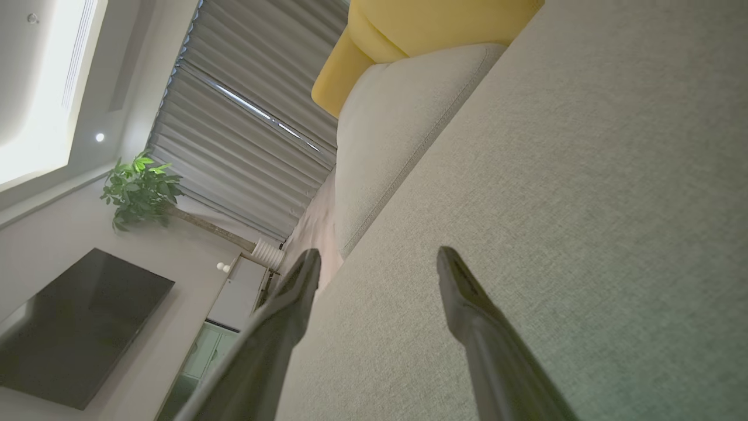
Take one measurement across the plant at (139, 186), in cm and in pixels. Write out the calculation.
Real size ≈ 65.7 cm
Endpoints: (136, 157), (144, 220)
Apparent size = √((144 - 136)² + (220 - 157)²) = 64 px
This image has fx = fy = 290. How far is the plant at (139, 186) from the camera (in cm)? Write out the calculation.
Distance = focal length · real size / apparent size = 290 · 65.7 / 64 = 297.7 cm
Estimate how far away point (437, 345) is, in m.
0.201
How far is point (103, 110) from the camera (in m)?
2.814
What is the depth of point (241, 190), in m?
3.816
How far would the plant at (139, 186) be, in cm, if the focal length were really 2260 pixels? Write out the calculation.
Distance = focal length · real size / apparent size = 2260 · 65.7 / 64 = 2320.0 cm
